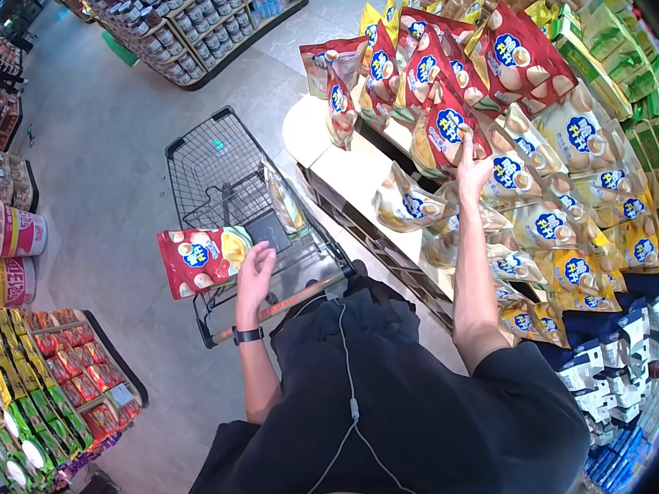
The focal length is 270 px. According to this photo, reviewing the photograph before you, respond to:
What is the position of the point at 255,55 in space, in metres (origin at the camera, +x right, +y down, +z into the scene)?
(-0.543, -1.516, 1.664)

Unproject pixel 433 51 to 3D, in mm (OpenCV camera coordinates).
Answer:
(255, -445, 467)

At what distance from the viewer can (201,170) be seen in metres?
1.116

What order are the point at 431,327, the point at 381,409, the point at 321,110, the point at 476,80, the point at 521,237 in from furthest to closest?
1. the point at 431,327
2. the point at 321,110
3. the point at 521,237
4. the point at 476,80
5. the point at 381,409

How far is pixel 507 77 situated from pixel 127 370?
2777mm

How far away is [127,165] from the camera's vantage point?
65.91 inches

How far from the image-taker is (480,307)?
15.73 inches

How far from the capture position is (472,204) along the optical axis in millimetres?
458

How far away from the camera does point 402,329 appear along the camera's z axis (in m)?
0.487

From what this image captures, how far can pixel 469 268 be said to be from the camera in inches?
17.18

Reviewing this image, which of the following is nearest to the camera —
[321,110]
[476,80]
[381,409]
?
[381,409]

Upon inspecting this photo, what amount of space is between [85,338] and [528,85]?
9.266ft

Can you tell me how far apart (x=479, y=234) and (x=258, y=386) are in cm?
48.9

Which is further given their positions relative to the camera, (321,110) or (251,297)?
(321,110)

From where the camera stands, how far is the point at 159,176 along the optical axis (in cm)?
162.7

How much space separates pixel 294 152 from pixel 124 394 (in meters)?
2.130

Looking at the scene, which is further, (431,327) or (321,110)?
(431,327)

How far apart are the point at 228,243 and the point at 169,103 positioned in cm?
173.1

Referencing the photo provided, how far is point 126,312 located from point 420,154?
7.135 feet

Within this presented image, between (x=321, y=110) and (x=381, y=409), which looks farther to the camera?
(x=321, y=110)

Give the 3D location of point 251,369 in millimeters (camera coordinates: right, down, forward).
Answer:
(-138, 224, 440)

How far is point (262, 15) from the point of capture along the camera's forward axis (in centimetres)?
149.3

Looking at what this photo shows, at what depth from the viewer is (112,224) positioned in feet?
5.561
